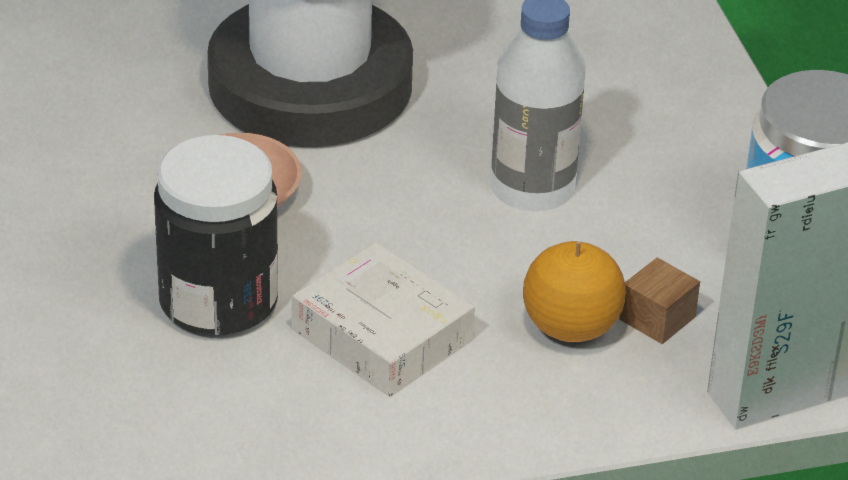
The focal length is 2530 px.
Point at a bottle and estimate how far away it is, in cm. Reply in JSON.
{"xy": [538, 110], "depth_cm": 157.2}
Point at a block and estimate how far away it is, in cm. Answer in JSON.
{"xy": [660, 300], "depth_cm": 151.7}
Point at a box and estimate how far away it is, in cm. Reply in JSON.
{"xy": [383, 318], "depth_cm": 150.0}
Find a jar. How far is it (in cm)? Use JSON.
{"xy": [216, 235], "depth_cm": 146.7}
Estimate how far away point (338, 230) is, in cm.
160.4
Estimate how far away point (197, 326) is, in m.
1.514
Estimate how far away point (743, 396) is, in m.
1.460
